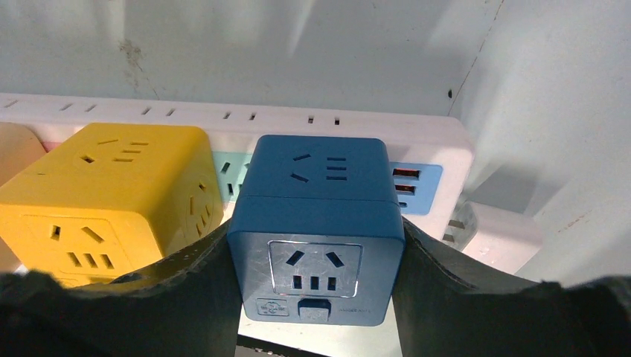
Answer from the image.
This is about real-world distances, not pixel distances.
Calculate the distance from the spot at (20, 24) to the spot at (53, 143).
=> 5.9 cm
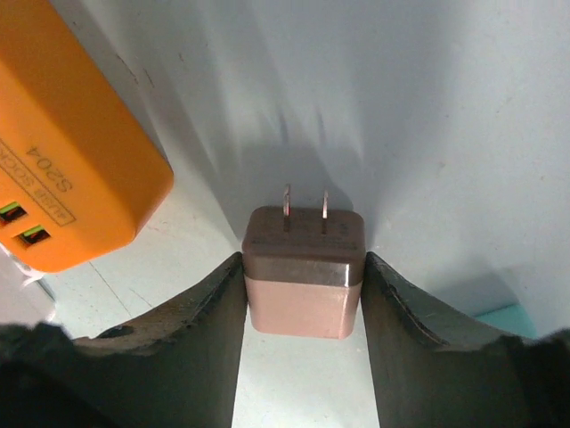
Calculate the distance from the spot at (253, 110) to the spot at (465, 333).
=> 8.9 cm
